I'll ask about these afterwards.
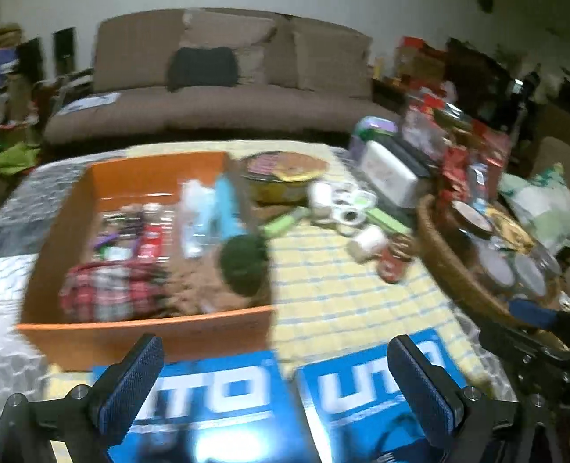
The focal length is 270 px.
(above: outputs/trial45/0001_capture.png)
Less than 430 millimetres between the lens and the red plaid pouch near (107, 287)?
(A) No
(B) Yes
(B) Yes

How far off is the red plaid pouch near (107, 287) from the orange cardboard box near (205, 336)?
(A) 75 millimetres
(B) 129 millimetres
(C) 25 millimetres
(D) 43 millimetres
(B) 129 millimetres

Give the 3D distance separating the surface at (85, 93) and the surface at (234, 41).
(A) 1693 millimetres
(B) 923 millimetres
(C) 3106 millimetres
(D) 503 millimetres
(B) 923 millimetres

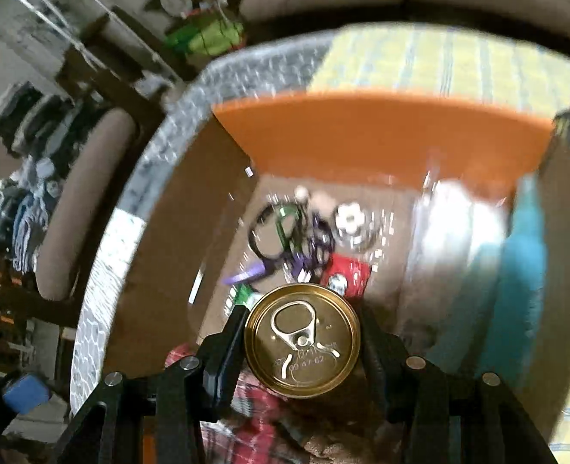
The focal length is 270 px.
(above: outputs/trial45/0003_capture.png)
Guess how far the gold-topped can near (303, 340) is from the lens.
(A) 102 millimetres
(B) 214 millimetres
(A) 102 millimetres

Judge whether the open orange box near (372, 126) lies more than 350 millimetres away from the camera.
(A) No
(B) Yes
(A) No

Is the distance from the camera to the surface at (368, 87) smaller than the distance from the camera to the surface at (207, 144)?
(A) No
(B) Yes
(A) No

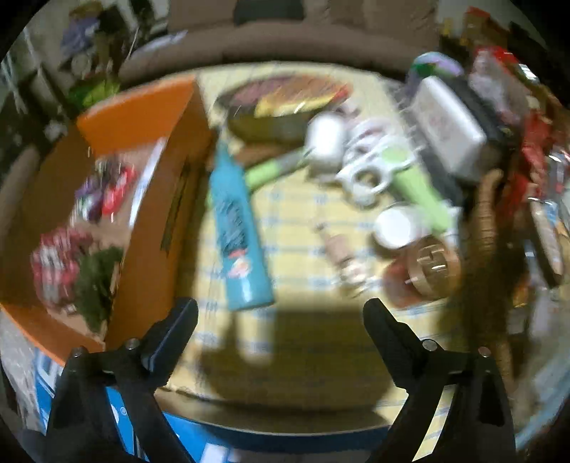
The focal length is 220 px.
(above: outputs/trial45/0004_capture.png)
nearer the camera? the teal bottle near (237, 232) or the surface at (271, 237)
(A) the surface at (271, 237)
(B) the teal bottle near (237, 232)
(B) the teal bottle near (237, 232)

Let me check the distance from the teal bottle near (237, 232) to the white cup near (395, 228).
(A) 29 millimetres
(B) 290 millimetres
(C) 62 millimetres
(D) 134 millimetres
(D) 134 millimetres

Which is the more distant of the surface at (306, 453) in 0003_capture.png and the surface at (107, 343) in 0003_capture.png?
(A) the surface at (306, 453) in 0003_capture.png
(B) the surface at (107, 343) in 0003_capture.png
(B) the surface at (107, 343) in 0003_capture.png

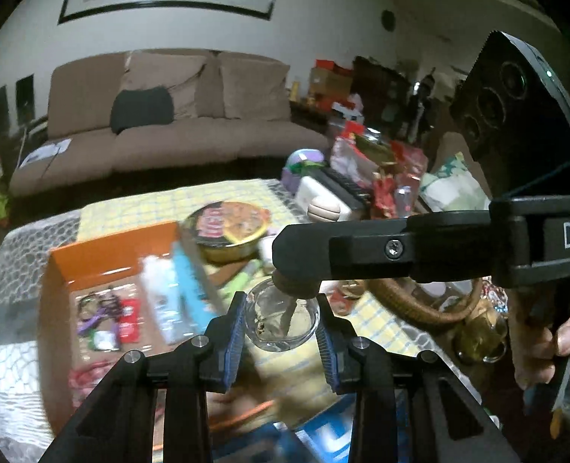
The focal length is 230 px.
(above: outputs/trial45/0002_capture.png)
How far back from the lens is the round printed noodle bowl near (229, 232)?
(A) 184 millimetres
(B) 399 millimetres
(B) 399 millimetres

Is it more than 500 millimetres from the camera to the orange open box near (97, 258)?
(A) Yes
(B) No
(B) No

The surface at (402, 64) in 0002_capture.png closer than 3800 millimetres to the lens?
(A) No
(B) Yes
(B) Yes

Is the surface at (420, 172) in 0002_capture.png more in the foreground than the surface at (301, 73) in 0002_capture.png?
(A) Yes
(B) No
(A) Yes

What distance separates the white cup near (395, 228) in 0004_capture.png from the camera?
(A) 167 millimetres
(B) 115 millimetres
(A) 167 millimetres

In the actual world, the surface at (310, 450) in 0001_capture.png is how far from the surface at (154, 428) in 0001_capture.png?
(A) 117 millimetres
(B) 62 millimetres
(A) 117 millimetres

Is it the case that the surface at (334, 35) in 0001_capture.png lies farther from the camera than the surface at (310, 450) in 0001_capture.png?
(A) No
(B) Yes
(B) Yes

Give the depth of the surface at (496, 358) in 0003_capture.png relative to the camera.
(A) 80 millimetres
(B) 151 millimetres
(A) 80 millimetres

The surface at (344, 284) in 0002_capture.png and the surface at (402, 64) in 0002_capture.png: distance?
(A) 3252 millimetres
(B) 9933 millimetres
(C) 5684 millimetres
(A) 3252 millimetres

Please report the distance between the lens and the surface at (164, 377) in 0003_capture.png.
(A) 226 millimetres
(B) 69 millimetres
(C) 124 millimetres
(B) 69 millimetres

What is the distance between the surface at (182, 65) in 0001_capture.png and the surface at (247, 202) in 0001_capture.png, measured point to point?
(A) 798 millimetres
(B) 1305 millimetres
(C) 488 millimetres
(B) 1305 millimetres

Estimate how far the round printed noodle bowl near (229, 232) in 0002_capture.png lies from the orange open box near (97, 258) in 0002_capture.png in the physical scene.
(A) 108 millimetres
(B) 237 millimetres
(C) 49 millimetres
(B) 237 millimetres

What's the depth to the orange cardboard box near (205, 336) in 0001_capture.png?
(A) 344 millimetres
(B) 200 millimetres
(B) 200 millimetres

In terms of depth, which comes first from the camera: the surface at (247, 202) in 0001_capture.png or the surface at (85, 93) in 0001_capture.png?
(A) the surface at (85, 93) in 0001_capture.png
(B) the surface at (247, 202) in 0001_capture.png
(B) the surface at (247, 202) in 0001_capture.png

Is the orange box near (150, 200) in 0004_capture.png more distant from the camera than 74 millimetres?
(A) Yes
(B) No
(A) Yes

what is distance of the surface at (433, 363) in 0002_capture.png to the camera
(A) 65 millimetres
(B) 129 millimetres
(A) 65 millimetres

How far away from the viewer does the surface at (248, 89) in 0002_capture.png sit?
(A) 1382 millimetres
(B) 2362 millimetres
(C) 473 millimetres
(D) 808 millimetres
(A) 1382 millimetres

